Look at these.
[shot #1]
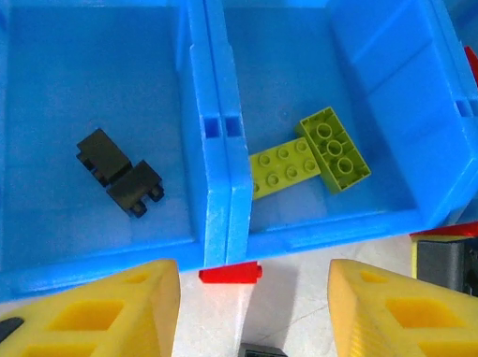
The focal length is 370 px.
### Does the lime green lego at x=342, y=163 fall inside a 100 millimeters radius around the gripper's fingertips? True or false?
false

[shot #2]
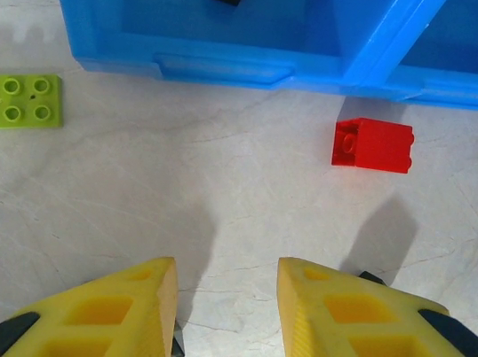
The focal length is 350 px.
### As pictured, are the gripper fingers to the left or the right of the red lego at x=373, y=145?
left

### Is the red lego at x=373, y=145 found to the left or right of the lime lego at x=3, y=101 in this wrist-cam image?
right

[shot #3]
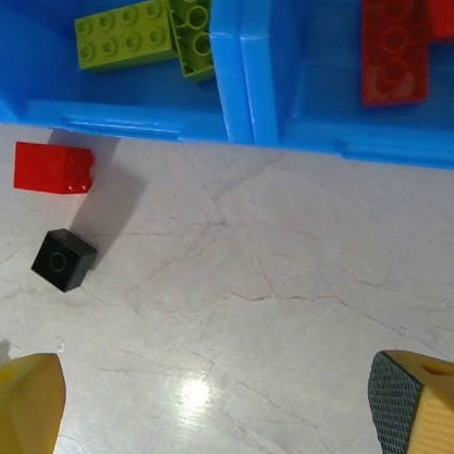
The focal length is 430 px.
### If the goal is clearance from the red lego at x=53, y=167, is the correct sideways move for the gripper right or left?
right

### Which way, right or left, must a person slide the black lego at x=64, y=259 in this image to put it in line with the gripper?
right

